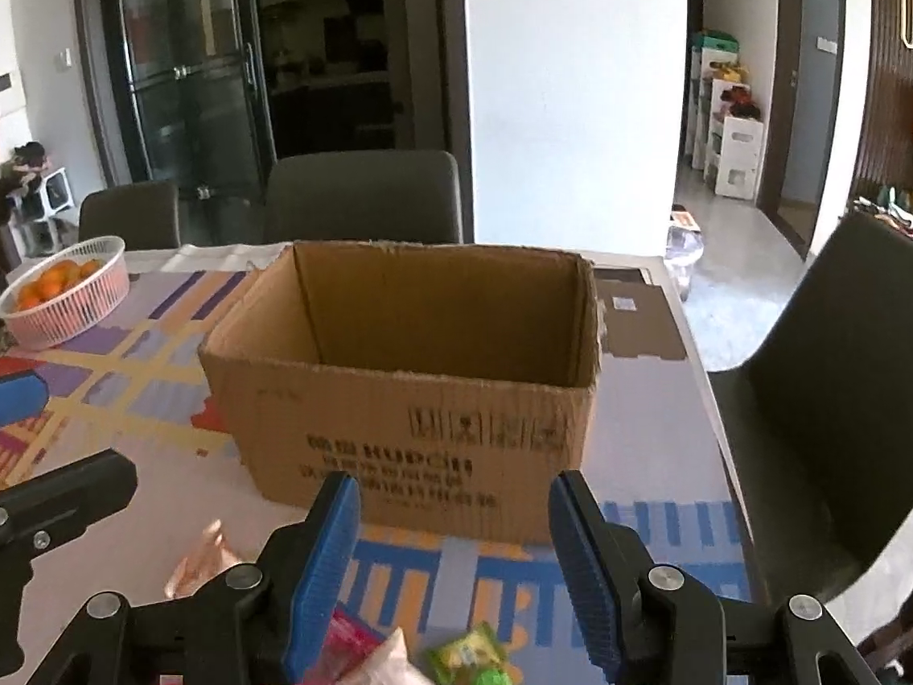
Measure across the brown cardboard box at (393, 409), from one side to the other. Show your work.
True span ≈ 20.2 cm
Opposite edges: (381, 523), (411, 245)
Span in pixels = √((411 − 381)² + (523 − 245)²) = 280 px
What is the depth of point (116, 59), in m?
1.394
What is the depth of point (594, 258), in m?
0.670
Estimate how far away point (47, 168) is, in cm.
155.5
